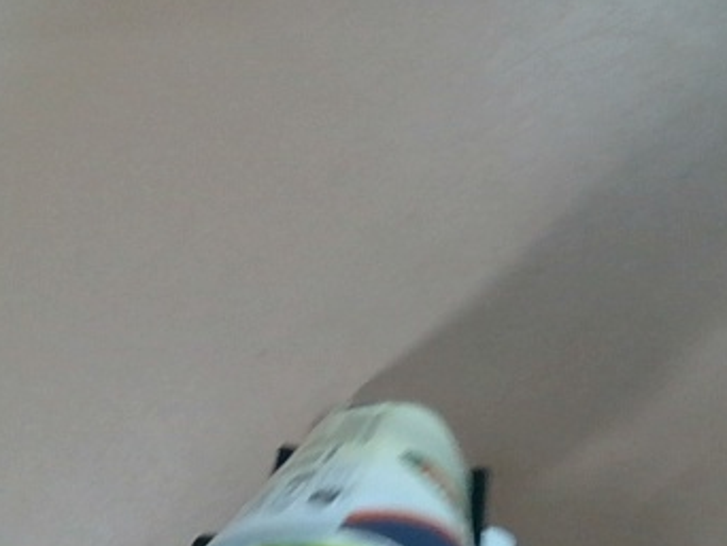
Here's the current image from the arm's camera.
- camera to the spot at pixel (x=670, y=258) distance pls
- 14.1 inches
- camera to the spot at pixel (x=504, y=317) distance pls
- 14.4 inches
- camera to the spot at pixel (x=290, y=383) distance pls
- 14.8 inches
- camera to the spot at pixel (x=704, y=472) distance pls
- 14.1 inches
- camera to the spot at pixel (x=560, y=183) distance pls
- 14.3 inches
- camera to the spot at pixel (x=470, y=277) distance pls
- 14.5 inches
